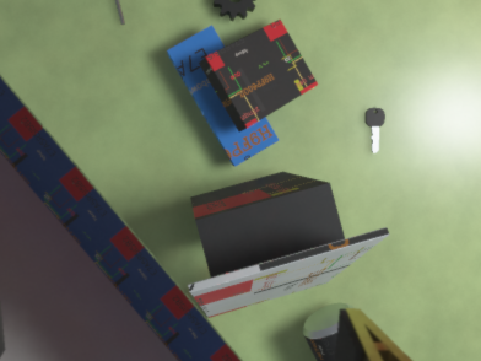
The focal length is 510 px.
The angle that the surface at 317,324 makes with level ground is 89 degrees.
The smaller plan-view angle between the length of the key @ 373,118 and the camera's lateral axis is 88 degrees.
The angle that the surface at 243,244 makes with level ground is 0 degrees.
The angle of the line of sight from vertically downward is 8 degrees.
